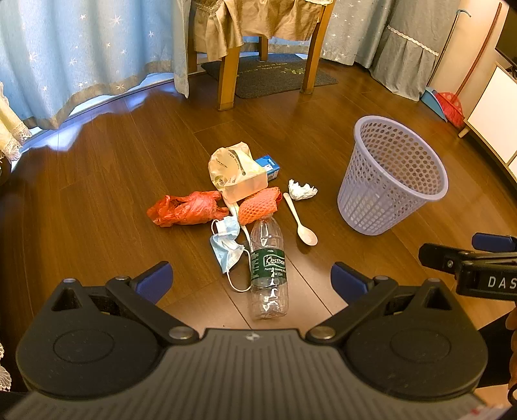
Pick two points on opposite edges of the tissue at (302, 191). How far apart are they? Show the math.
Actual span ~ 6.2 cm
Endpoints: (288, 188), (314, 195)
Apparent span = sqrt((314 - 288)**2 + (195 - 188)**2) = 27 px
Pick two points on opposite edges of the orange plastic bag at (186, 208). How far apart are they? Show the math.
Actual span ~ 5.6 cm
Endpoints: (185, 196), (189, 224)
Apparent span = sqrt((189 - 185)**2 + (224 - 196)**2) = 28 px
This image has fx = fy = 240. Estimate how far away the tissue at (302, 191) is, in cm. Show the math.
Distance = focal length * actual span / apparent span = 240 * 6.2 / 27 = 55.1 cm
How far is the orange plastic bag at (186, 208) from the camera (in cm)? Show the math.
Distance = focal length * actual span / apparent span = 240 * 5.6 / 28 = 48.0 cm
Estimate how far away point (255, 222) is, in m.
0.525
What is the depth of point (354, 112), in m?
0.877
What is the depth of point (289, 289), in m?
0.445
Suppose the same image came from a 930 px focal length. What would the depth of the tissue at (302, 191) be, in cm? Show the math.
Distance = focal length * actual span / apparent span = 930 * 6.2 / 27 = 213.6 cm
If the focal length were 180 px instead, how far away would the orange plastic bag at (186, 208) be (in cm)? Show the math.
Distance = focal length * actual span / apparent span = 180 * 5.6 / 28 = 36.0 cm
